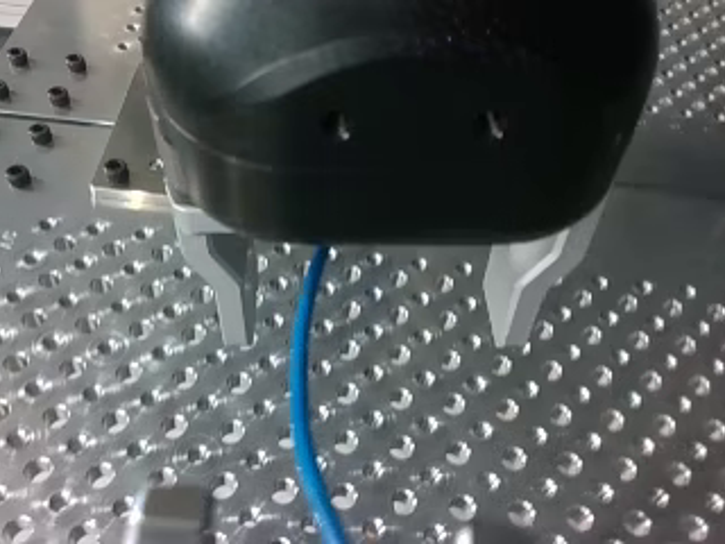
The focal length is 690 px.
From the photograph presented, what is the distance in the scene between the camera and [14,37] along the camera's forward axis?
0.371 m

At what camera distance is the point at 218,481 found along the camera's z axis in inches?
8.86

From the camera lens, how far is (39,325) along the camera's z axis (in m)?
0.256

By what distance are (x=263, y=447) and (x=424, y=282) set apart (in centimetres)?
10.3

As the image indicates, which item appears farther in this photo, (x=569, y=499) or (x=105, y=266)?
(x=105, y=266)

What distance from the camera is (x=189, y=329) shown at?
263 millimetres

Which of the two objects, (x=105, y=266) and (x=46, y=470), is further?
(x=105, y=266)

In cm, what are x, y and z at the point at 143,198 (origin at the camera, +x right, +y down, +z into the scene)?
(-9.7, -3.3, 30.2)

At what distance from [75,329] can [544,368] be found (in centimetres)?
18.2

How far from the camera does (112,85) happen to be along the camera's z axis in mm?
356

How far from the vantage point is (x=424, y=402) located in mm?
256

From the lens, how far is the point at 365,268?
0.296 metres

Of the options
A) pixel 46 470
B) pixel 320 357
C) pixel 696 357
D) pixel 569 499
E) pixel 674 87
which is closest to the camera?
pixel 46 470

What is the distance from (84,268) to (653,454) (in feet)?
0.755

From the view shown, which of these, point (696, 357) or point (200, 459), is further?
point (696, 357)

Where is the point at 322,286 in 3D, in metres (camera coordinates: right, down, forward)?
(-0.017, 0.006, 0.286)

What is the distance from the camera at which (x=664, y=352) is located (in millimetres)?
289

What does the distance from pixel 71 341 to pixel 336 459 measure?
0.108 metres

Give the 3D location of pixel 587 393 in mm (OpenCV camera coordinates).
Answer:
(86, 46, 268)

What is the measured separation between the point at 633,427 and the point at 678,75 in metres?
0.264

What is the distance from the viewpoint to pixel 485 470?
241 millimetres

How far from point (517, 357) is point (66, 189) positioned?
0.681ft

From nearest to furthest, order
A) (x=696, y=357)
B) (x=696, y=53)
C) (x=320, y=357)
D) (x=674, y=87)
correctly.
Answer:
(x=320, y=357) → (x=696, y=357) → (x=674, y=87) → (x=696, y=53)
